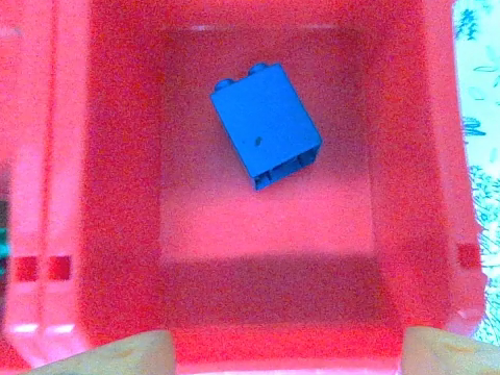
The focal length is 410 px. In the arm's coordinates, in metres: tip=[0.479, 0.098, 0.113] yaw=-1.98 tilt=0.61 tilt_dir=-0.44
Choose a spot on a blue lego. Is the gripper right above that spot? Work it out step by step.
Blue lego: pixel (266, 138)
Going straight down, the gripper lands at: (283, 309)
Gap right in the image ≈ -0.006 m
Gap up in the image ≈ 0.069 m
Image right, in the arm's axes = (cos(yaw), sin(yaw)) = (cos(-1.98), sin(-1.98)) = (-0.398, -0.917)
Image up, in the arm's axes = (-sin(yaw), cos(yaw)) = (0.917, -0.398)
Move = gap right * image right + gap up * image up = -0.006 * (-0.398, -0.917) + 0.069 * (0.917, -0.398) = (0.066, -0.022) m
New position = tip + move = (0.479, 0.098) + (0.066, -0.022) = (0.545, 0.076) m
Length of the move = sqrt(0.066^2 + (-0.022)^2) = 0.070 m
Lined up (within 0.02 m)? 0.070 >= 0.02, so no
